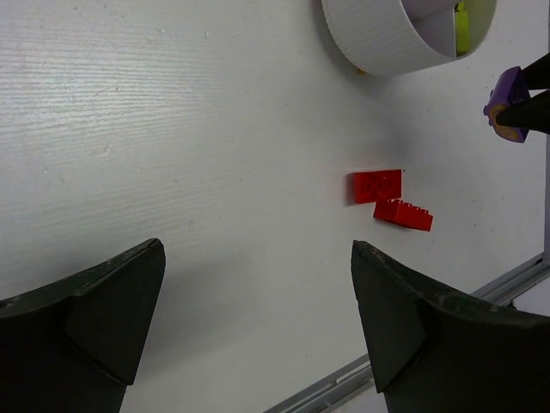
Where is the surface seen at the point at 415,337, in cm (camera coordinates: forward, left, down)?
(8.4, -3.7, 3.2)

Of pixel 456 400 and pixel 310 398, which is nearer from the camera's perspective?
pixel 456 400

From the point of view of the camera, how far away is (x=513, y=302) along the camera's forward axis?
57.8 cm

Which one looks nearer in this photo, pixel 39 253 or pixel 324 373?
pixel 39 253

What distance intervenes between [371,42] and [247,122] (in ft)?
0.410

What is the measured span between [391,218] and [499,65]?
32.7 cm

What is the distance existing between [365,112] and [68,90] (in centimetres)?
27.7

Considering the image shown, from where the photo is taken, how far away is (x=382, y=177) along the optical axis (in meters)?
0.356

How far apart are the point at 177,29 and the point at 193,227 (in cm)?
15.4

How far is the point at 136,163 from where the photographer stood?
0.251 meters

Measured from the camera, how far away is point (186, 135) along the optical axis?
0.268 metres

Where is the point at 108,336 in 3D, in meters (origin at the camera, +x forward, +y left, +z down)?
(0.099, 0.047, 0.038)

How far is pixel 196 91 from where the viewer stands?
0.268m

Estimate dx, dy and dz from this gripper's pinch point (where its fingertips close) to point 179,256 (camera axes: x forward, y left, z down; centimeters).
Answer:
(12.5, 6.7, 2.1)

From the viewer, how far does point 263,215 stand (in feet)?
1.018

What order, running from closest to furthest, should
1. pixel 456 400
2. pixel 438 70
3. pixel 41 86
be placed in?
pixel 456 400
pixel 41 86
pixel 438 70

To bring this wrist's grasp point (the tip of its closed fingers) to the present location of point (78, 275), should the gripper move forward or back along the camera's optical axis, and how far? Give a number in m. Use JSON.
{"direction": "back", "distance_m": 0.050}

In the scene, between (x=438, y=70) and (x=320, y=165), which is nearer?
(x=320, y=165)

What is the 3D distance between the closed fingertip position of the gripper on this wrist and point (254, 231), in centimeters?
15.8

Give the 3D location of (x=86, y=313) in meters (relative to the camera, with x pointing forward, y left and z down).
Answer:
(0.087, 0.047, 0.027)

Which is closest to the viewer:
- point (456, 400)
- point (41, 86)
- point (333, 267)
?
point (456, 400)

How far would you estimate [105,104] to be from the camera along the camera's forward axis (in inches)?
9.31

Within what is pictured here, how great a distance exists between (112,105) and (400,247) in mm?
345

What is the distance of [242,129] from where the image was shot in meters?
0.292

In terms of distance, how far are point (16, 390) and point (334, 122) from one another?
1.065ft

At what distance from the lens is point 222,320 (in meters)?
0.300

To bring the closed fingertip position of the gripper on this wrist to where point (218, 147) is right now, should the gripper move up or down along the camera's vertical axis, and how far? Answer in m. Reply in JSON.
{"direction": "up", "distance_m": 0.069}
